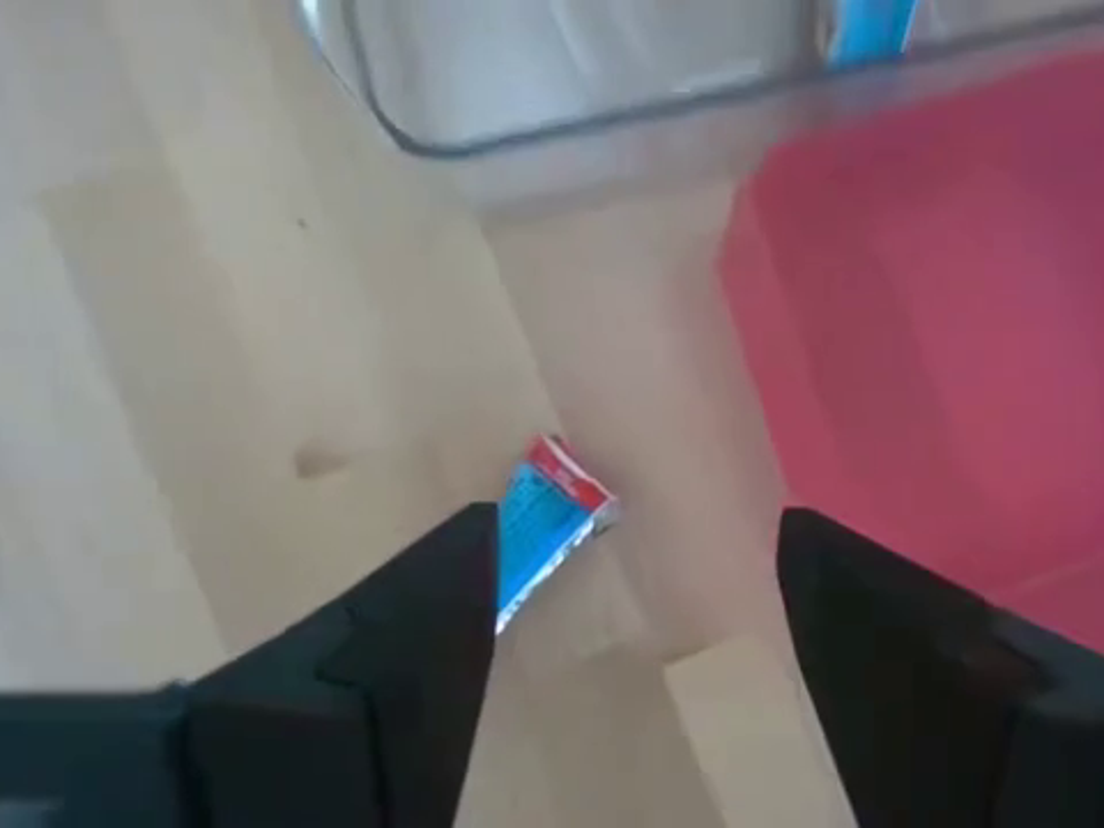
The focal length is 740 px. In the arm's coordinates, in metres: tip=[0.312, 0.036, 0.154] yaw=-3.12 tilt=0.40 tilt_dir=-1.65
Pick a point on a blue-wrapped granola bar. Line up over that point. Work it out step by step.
Blue-wrapped granola bar: at (541, 527)
Where the gripper would land: (590, 480)
Offset right in the image ≈ -0.016 m
Offset up in the image ≈ -0.016 m
Image right, in the arm's axes = (cos(yaw), sin(yaw)) = (cos(-3.12), sin(-3.12)) = (-1.000, -0.022)
Image up, in the arm's axes = (-sin(yaw), cos(yaw)) = (0.022, -1.000)
Move = offset right · image right + offset up · image up = -0.016 · (-1.000, -0.022) + (-0.016) · (0.022, -1.000) = (0.016, 0.016) m
Goal = tip + move = (0.312, 0.036) + (0.016, 0.016) = (0.328, 0.052) m
Length of the move = √(0.016² + 0.016²) = 0.023 m
Already lined up (within 0.02 m)? 0.023 ≥ 0.02, so no
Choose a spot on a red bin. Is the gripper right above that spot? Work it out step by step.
Red bin: at (1017, 346)
Where the gripper would land: (590, 480)
Offset right in the image ≈ 0.161 m
Offset up in the image ≈ 0.051 m
Image right, in the arm's axes = (cos(yaw), sin(yaw)) = (cos(-3.12), sin(-3.12)) = (-1.000, -0.022)
Image up, in the arm's axes = (-sin(yaw), cos(yaw)) = (0.022, -1.000)
Move = offset right · image right + offset up · image up = 0.161 · (-1.000, -0.022) + 0.051 · (0.022, -1.000) = (-0.160, -0.055) m
Goal = tip + move = (0.312, 0.036) + (-0.160, -0.055) = (0.152, -0.019) m
Length of the move = √((-0.160)² + (-0.055)²) = 0.169 m
Lined up (within 0.02 m)? 0.169 ≥ 0.02, so no
